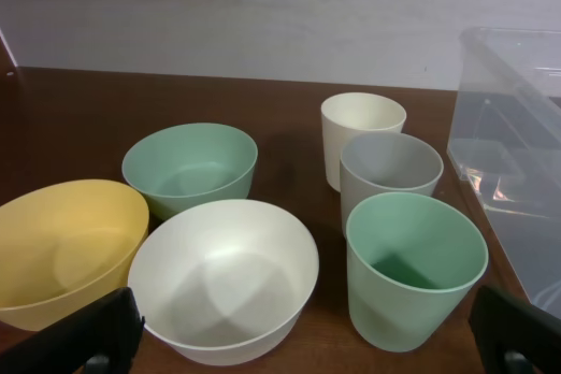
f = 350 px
Between the grey cup at (390, 162) and the image centre, which has the larger pixel x-coordinate, the object or the centre? Return JSON.
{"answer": "the object"}
If the gripper moved a little to the right in this view, would it get closer to the green cup at (417, 254)? Return JSON.
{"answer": "yes"}
If the photo is revealed on screen with a downward wipe, which of the green cup at (417, 254) or the grey cup at (390, 162) shows up first? Return JSON.
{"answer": "the grey cup"}
